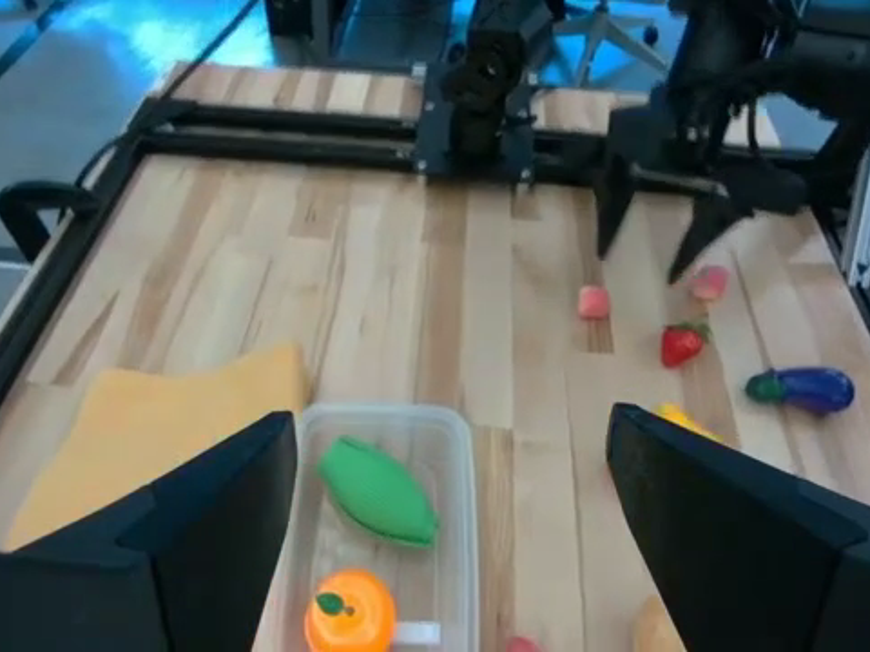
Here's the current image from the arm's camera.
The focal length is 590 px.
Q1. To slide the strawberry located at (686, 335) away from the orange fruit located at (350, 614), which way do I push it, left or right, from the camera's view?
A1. right

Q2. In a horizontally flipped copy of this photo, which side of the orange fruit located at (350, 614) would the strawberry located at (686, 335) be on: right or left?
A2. left

